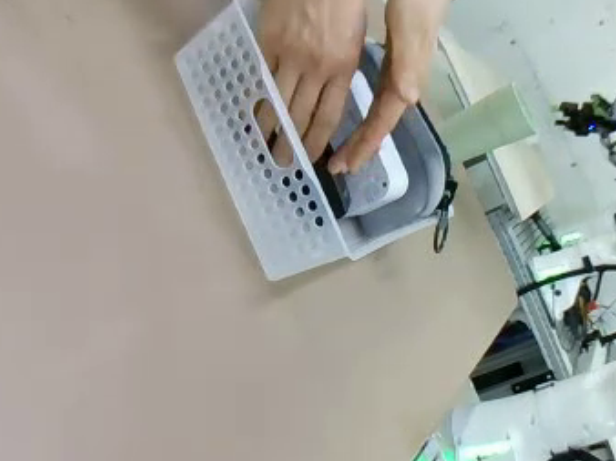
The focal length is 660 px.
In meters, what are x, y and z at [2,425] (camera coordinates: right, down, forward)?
(-0.139, 0.084, 0.268)

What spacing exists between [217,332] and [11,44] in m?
0.224

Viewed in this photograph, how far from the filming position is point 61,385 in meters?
0.305

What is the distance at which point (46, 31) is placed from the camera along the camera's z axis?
15.54 inches

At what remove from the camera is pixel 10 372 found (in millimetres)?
283

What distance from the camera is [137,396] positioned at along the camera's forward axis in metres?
0.343

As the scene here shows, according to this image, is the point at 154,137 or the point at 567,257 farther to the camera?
the point at 567,257

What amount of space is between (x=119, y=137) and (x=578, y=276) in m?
2.288

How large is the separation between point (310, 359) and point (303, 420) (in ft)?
0.179

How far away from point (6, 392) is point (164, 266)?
5.76 inches

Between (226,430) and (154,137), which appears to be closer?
(226,430)

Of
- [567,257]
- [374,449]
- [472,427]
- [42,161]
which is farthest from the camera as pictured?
[567,257]

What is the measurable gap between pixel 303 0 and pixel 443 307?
44.7 cm

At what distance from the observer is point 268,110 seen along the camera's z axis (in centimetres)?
45.9

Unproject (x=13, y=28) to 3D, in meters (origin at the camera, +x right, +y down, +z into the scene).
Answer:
(-0.181, -0.127, 0.369)

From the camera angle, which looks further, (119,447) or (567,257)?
(567,257)

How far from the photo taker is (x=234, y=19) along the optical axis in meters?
0.463

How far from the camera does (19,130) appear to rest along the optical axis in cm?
34.7

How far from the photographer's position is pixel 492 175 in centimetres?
227.3

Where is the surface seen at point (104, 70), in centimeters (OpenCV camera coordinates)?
(-13.9, -11.1, 43.0)

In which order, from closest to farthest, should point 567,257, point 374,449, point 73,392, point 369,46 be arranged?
point 73,392
point 374,449
point 369,46
point 567,257

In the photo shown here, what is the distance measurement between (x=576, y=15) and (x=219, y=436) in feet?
11.434

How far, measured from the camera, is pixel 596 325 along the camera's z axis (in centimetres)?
274.6
